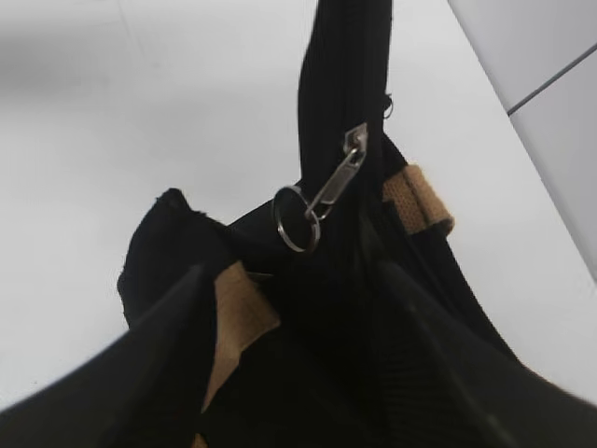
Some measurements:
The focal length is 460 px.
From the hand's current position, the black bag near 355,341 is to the right.
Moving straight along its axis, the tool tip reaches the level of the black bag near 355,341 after 2.4 centimetres.
